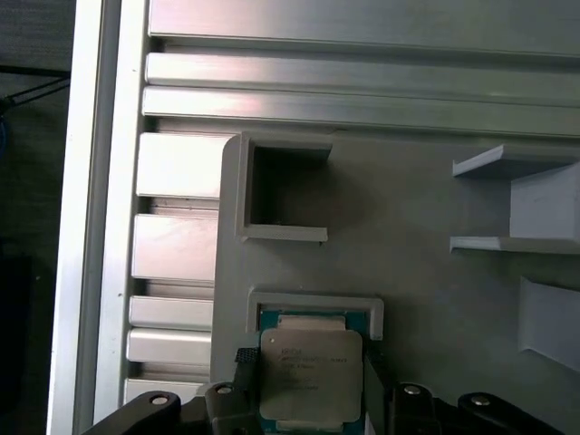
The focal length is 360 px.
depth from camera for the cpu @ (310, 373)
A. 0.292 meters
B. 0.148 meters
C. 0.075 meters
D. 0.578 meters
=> B. 0.148 meters
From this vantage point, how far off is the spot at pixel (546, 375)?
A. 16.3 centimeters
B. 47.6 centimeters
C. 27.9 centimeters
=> A. 16.3 centimeters
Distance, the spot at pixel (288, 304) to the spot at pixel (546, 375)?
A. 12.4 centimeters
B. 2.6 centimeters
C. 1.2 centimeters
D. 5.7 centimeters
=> A. 12.4 centimeters
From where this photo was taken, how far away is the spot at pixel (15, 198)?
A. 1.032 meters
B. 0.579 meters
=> A. 1.032 meters
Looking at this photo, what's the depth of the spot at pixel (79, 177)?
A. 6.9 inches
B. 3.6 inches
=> A. 6.9 inches
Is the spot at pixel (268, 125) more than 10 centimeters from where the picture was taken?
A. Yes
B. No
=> A. Yes
